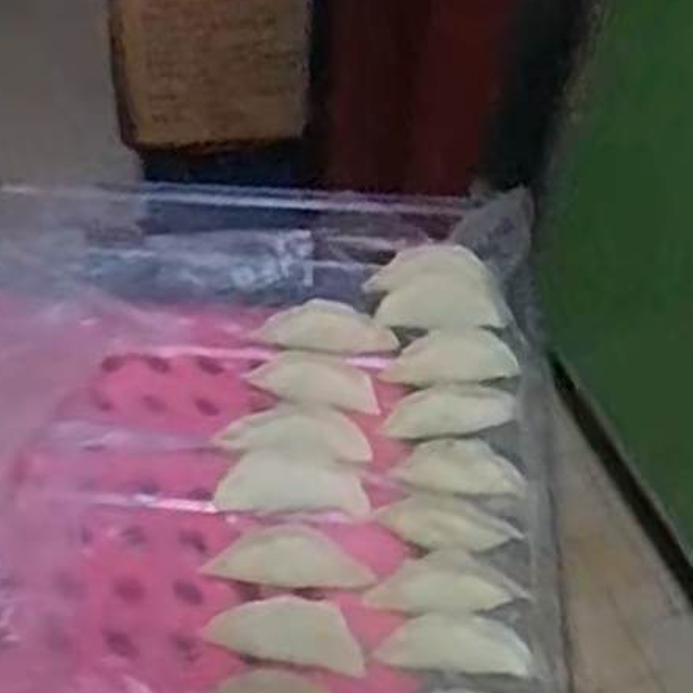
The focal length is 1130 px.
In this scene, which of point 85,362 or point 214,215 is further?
point 214,215

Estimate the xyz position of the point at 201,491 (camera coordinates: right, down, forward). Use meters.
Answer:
(-0.078, 0.078, 0.597)

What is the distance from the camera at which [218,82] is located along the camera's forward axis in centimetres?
126.9

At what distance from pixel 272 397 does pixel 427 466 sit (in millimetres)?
94

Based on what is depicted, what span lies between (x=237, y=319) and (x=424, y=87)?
556mm

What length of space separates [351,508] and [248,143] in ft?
2.634

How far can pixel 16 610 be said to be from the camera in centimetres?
54.4

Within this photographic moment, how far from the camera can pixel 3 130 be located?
4.639 ft

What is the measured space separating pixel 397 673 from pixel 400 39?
28.54 inches

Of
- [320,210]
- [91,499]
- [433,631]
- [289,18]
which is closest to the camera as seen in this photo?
[433,631]

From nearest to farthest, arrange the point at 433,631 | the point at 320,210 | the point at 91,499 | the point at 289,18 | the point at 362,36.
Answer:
the point at 433,631 → the point at 91,499 → the point at 320,210 → the point at 362,36 → the point at 289,18

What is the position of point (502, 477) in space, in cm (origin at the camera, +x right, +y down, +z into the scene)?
(8.1, 6.9, 60.7)

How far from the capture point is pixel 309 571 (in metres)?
0.558

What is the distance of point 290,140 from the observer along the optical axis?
1335 mm

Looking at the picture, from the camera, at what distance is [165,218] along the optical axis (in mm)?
703

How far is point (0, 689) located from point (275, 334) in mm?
255

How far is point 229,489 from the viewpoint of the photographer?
0.587 metres

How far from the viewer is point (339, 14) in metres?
1.078

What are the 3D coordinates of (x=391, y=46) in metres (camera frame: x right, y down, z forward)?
(0.042, -0.293, 1.122)

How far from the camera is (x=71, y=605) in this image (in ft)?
1.825

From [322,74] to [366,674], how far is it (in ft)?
2.684

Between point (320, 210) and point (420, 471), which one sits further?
point (320, 210)

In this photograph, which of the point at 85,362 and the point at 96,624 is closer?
the point at 96,624
